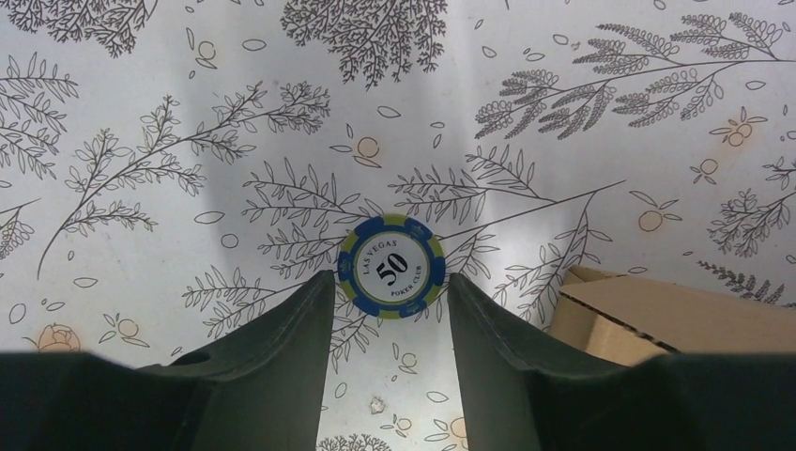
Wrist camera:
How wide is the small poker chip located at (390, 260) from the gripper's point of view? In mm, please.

39 mm.

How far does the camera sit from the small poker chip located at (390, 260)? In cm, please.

15.0 cm.

